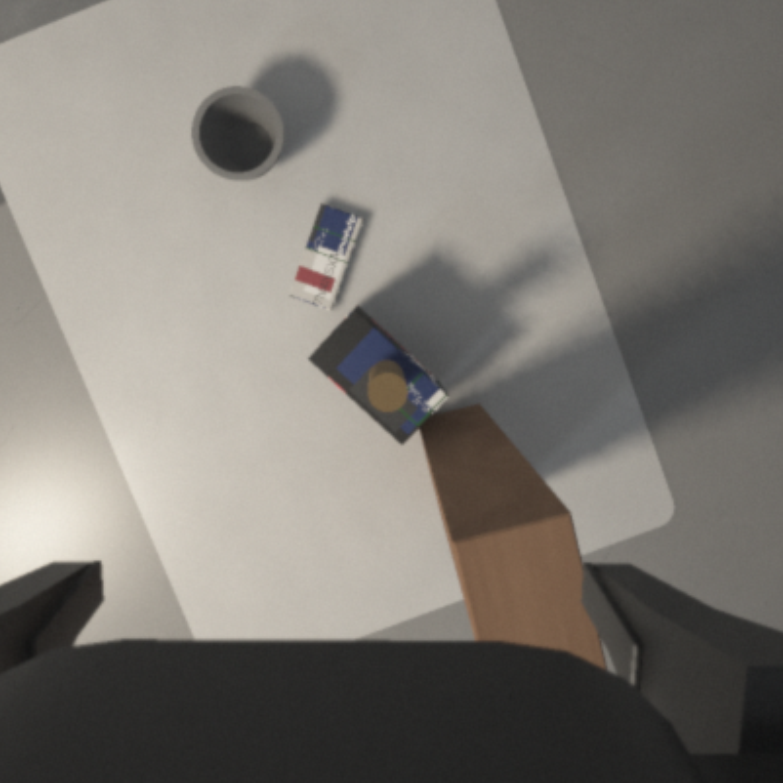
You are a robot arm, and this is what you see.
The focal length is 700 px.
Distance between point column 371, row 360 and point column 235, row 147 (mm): 149
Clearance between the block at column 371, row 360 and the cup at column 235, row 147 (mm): 84
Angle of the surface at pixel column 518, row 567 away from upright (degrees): 90
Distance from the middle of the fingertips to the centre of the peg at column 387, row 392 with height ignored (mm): 10
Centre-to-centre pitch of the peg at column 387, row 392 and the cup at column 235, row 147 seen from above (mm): 146
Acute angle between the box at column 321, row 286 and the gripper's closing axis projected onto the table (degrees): 71
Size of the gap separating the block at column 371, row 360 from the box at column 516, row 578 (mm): 6
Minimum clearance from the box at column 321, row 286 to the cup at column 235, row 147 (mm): 32
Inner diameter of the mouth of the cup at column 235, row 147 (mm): 40
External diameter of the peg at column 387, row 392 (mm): 17
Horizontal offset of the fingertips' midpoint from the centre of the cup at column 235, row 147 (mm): 140
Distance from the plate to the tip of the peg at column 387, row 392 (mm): 49
